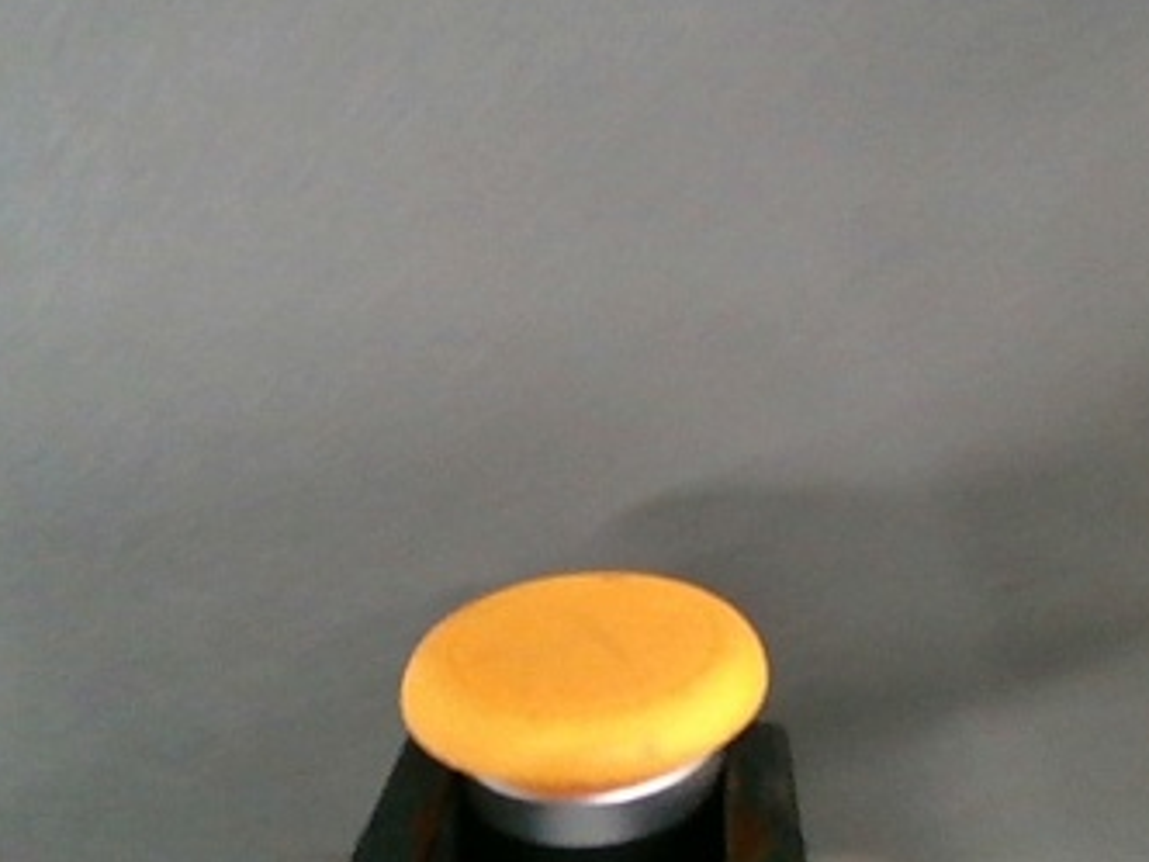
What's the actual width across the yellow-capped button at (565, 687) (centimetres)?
3.8
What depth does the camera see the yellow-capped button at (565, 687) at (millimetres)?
137
